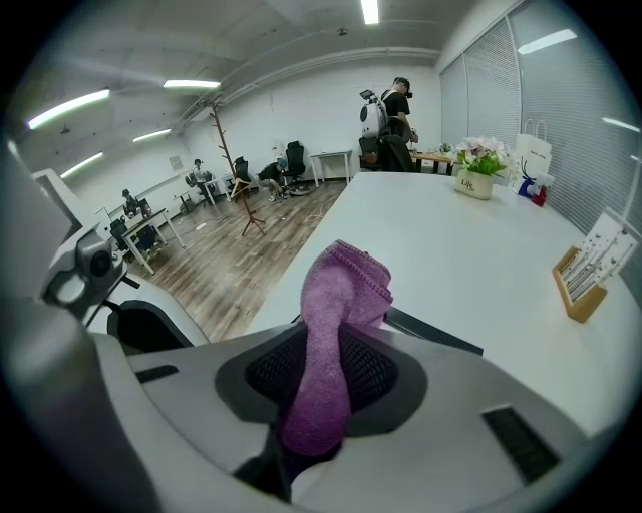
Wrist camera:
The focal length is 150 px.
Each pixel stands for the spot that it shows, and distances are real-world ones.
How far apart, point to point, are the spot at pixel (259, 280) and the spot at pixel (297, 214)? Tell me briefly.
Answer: Best guess: 4.5ft.
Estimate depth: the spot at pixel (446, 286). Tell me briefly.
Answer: Maybe 0.5ft.
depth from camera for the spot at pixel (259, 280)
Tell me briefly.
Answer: 4.4ft, roughly.
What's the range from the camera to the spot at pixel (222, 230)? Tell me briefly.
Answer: 7.9ft.
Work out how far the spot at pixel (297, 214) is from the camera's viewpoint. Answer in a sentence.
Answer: That's 7.9ft.
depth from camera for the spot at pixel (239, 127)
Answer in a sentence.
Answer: I'd say 11.4ft.
